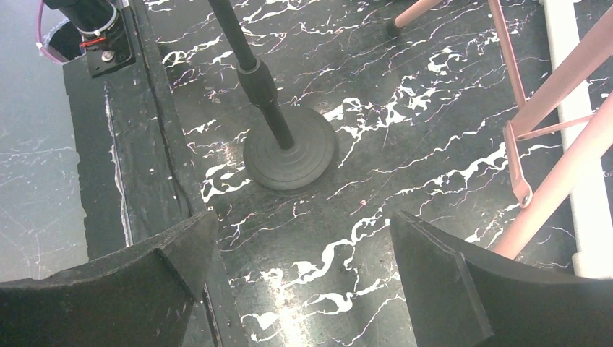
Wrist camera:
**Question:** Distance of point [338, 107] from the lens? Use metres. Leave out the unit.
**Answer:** 0.378

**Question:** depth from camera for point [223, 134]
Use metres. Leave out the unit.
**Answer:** 0.392

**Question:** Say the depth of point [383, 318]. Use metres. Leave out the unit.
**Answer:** 0.291

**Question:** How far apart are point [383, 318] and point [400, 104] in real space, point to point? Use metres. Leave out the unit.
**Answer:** 0.232

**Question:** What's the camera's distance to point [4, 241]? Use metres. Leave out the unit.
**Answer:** 0.388

